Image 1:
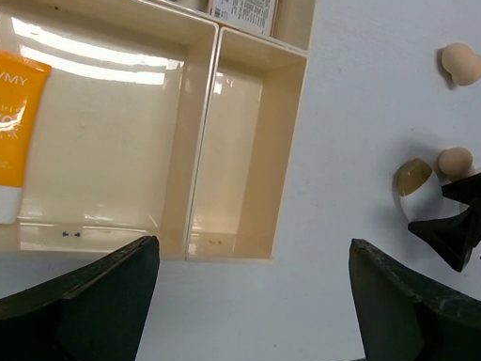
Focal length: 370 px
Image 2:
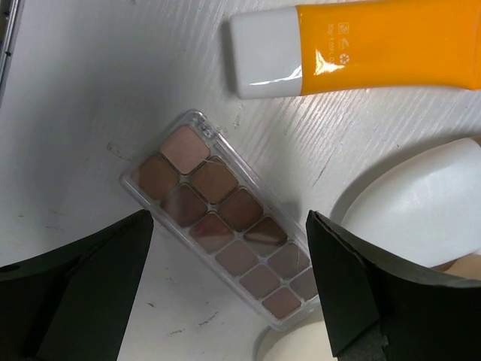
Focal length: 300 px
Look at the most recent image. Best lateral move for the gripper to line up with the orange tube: right.
